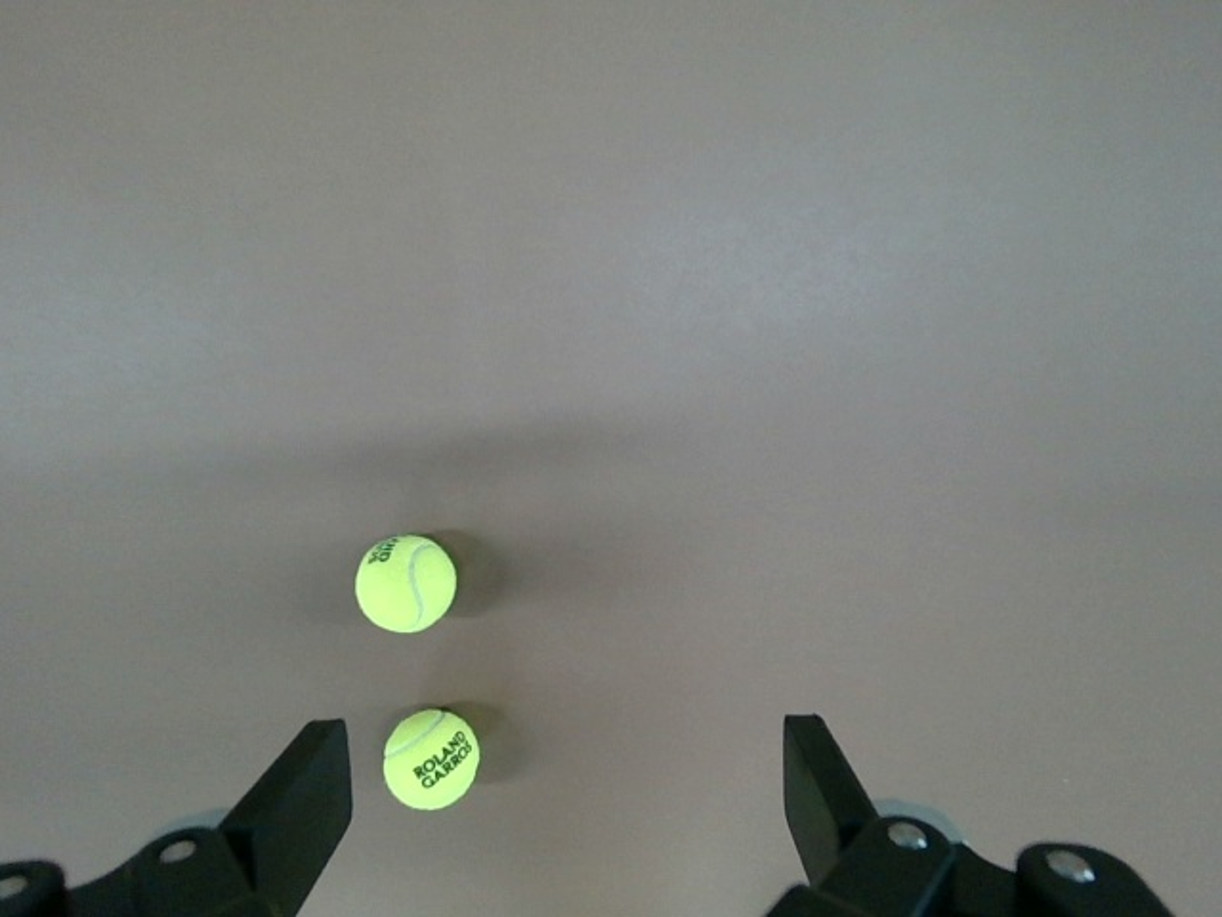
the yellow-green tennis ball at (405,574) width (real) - 0.065 m
